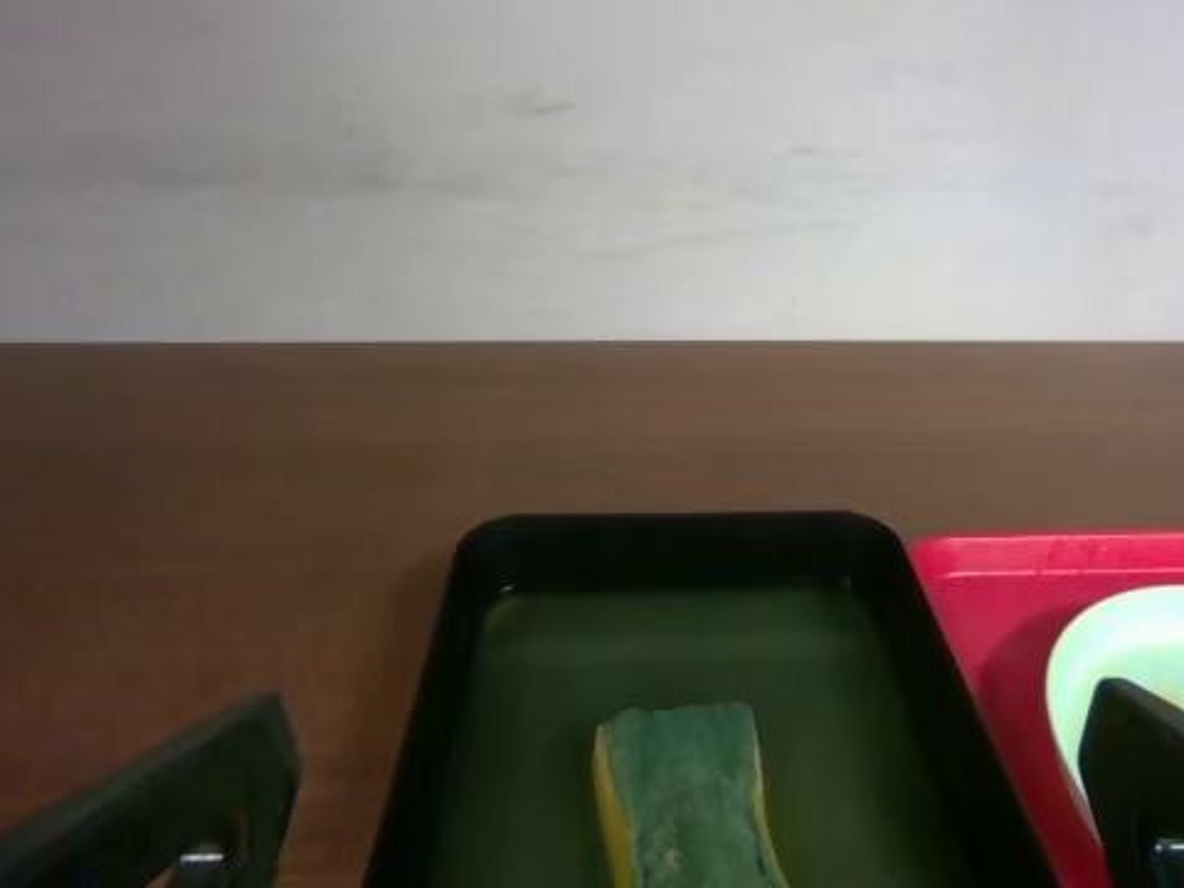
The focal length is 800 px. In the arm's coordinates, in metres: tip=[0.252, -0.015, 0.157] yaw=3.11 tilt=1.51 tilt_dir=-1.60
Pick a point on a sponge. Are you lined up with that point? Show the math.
Sponge: pixel (679, 785)
Going straight down, the gripper lands: below the image
Offset right in the image ~ 0.001 m
Offset up in the image ~ 0.098 m
Image right, in the arm's axes = (cos(yaw), sin(yaw)) = (cos(3.11), sin(3.11)) = (-1.000, 0.032)
Image up, in the arm's axes = (-sin(yaw), cos(yaw)) = (-0.032, -1.000)
Move = offset right * image right + offset up * image up = 0.001 * (-1.000, 0.032) + 0.098 * (-0.032, -1.000) = (-0.004, -0.098) m
Goal = tip + move = (0.252, -0.015) + (-0.004, -0.098) = (0.248, -0.113) m
Length of the move = sqrt((-0.004)**2 + (-0.098)**2) = 0.098 m
Lined up (within 0.02 m)? 0.098 >= 0.02, so no
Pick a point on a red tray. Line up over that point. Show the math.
Red tray: pixel (1007, 583)
Going straight down, the gripper lands: below the image
Offset right in the image ~ 0.156 m
Offset up in the image ~ 0.235 m
Image right, in the arm's axes = (cos(yaw), sin(yaw)) = (cos(3.11), sin(3.11)) = (-1.000, 0.032)
Image up, in the arm's axes = (-sin(yaw), cos(yaw)) = (-0.032, -1.000)
Move = offset right * image right + offset up * image up = 0.156 * (-1.000, 0.032) + 0.235 * (-0.032, -1.000) = (-0.164, -0.230) m
Goal = tip + move = (0.252, -0.015) + (-0.164, -0.230) = (0.088, -0.245) m
Length of the move = sqrt((-0.164)**2 + (-0.230)**2) = 0.282 m
Lined up before the move (within 0.02 m)? 0.282 >= 0.02, so no
